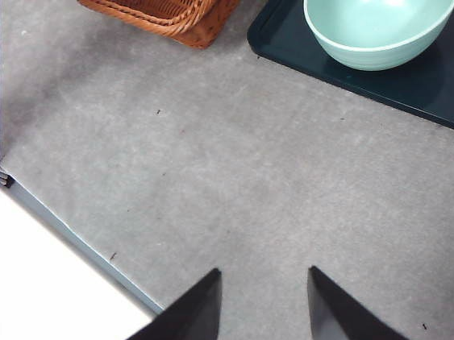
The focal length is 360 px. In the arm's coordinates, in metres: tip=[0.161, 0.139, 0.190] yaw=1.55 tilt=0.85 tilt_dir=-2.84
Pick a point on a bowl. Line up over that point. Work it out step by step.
Bowl: at (377, 29)
Where the gripper would land: (340, 322)
Offset right in the image ≈ 0.057 m
Offset up in the image ≈ 0.258 m
Image right, in the arm's axes = (cos(yaw), sin(yaw)) = (cos(1.55), sin(1.55)) = (0.021, 1.000)
Image up, in the arm's axes = (-sin(yaw), cos(yaw)) = (-1.000, 0.021)
Move = offset right × image right + offset up × image up = 0.057 × (0.021, 1.000) + 0.258 × (-1.000, 0.021) = (-0.257, 0.062) m
Goal = tip + move = (0.161, 0.139) + (-0.257, 0.062) = (-0.096, 0.201) m
Distance to move = √((-0.257)² + 0.062²) = 0.264 m
Already lined up (within 0.02 m)? 0.264 ≥ 0.02, so no
